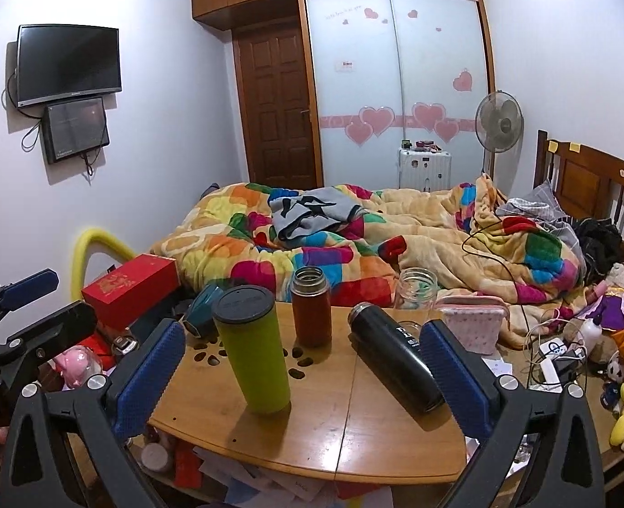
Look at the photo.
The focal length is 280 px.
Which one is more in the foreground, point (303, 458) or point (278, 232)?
Point (303, 458)
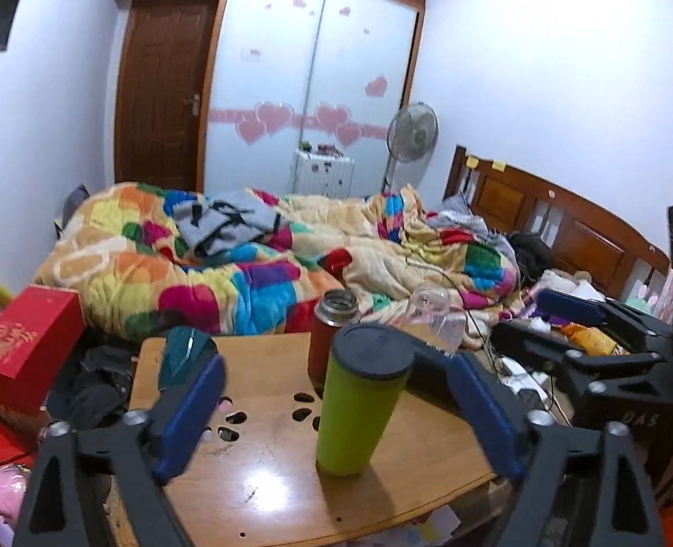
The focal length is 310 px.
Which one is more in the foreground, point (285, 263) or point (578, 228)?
Point (285, 263)
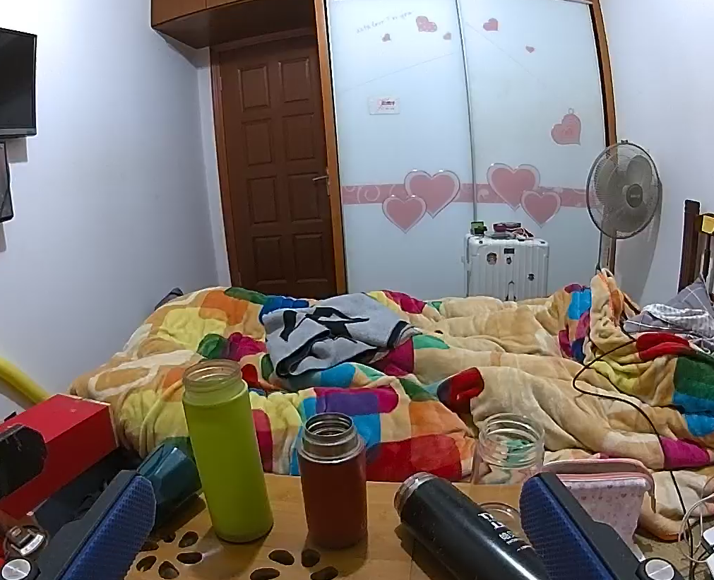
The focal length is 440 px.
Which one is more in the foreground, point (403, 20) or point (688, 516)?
Point (688, 516)
